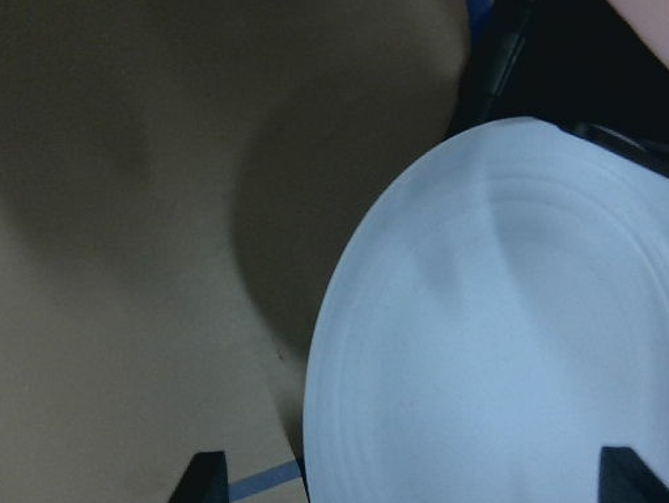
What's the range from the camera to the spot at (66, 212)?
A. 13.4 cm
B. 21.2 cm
B. 21.2 cm
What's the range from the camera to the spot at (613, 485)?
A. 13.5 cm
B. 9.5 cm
A. 13.5 cm
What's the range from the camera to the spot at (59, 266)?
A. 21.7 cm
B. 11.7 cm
A. 21.7 cm
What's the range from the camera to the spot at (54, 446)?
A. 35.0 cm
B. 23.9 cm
B. 23.9 cm
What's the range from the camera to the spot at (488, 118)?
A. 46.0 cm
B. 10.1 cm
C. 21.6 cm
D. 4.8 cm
C. 21.6 cm
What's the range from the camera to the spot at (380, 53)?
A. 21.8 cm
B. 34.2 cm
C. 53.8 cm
A. 21.8 cm
